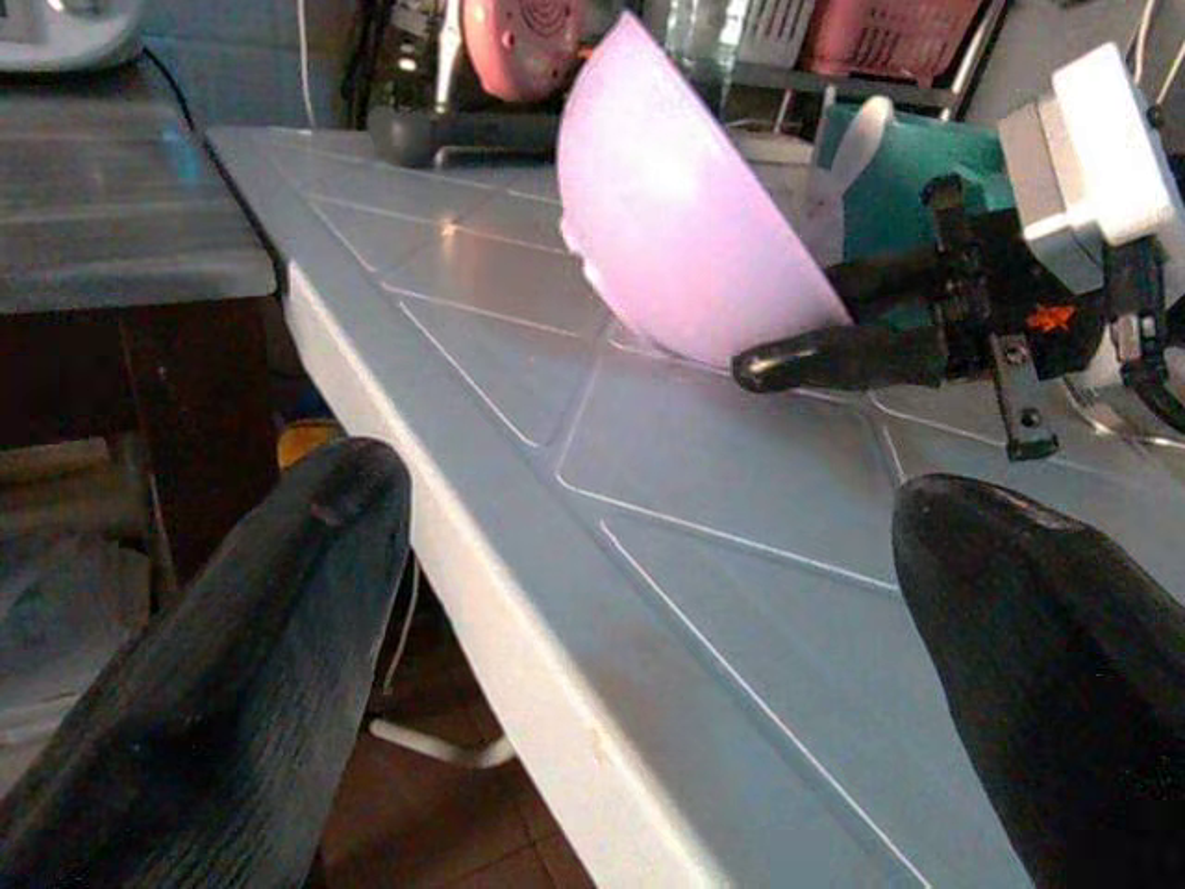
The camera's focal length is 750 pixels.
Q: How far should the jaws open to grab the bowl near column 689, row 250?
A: 10.9 centimeters
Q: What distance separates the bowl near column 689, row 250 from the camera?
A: I'd say 23.4 centimeters.
